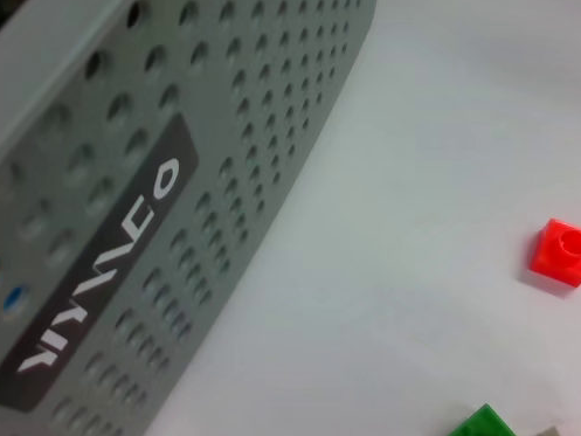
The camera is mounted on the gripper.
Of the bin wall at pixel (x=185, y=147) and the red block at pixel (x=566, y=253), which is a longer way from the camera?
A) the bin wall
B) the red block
B) the red block
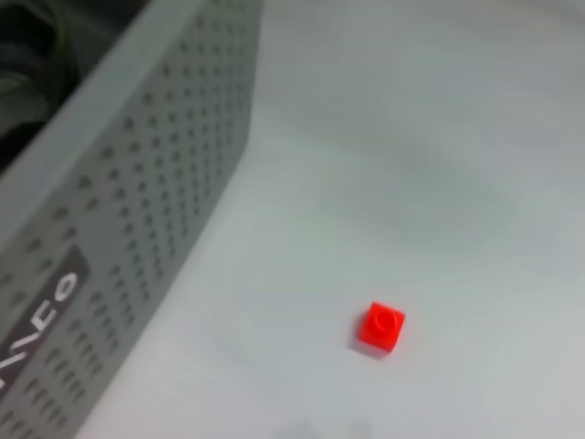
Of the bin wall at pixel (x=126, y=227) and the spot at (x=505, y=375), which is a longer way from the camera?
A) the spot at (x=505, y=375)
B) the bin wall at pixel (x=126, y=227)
A) the spot at (x=505, y=375)
